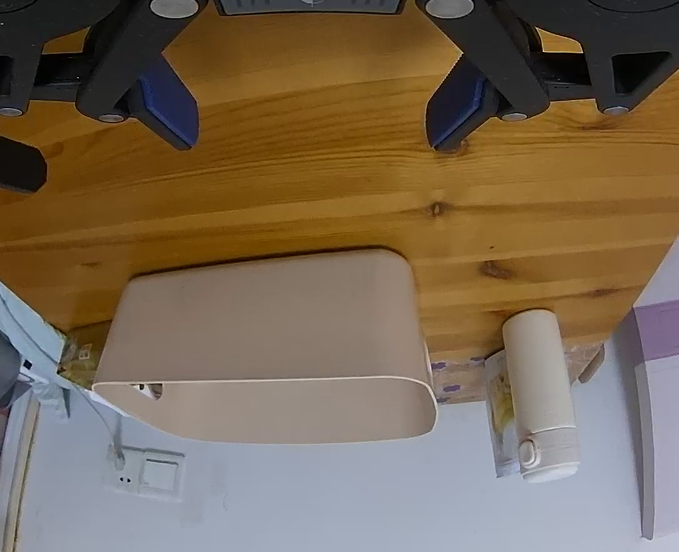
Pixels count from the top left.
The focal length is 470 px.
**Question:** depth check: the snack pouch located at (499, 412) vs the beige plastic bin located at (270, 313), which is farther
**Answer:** The snack pouch

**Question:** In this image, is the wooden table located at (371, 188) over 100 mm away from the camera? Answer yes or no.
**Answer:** Yes

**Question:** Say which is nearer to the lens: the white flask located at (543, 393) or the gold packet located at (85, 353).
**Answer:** The white flask

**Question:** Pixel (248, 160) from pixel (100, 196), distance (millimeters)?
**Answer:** 131 mm

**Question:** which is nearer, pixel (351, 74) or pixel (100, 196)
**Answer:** Pixel (351, 74)

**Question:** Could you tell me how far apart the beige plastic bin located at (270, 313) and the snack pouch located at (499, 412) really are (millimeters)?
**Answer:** 354 mm

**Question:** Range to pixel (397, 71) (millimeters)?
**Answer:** 245 mm

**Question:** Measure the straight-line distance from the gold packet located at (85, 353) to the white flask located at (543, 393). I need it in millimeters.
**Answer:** 506 mm

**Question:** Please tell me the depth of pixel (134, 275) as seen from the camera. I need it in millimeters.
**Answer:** 426 mm

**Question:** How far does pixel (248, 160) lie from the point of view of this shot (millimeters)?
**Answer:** 303 mm

